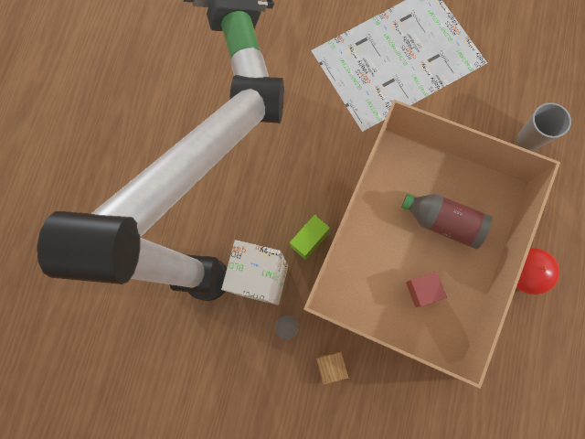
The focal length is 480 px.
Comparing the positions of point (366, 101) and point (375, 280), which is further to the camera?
point (366, 101)

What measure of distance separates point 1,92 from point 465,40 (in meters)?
0.988

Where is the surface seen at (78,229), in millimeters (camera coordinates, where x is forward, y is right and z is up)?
(421, -188, -8)

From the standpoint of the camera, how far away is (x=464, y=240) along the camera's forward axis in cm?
86.5

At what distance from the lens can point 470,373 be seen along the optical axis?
2.634 ft

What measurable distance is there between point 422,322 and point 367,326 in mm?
101

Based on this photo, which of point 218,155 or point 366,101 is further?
point 366,101

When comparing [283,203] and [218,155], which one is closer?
[218,155]

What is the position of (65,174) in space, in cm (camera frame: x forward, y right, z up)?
(98.3, -46.4, 9.3)

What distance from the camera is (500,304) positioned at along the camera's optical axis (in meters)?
0.799

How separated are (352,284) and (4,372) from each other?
0.678m

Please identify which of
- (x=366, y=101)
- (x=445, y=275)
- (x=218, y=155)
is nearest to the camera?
(x=218, y=155)

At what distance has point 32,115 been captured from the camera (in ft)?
3.325

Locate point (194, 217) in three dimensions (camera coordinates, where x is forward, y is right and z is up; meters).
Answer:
(0.950, -0.194, 0.005)

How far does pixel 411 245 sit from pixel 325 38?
470 mm

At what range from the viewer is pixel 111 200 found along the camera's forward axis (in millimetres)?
463

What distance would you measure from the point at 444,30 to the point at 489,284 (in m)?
0.530

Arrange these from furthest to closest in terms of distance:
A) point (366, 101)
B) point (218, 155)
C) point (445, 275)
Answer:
point (366, 101) > point (445, 275) > point (218, 155)

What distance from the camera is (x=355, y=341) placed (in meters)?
0.886

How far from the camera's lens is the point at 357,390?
86.9 cm

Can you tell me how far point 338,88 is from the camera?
991 millimetres

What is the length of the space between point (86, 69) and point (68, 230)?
735 mm

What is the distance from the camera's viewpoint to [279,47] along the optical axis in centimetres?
101.7
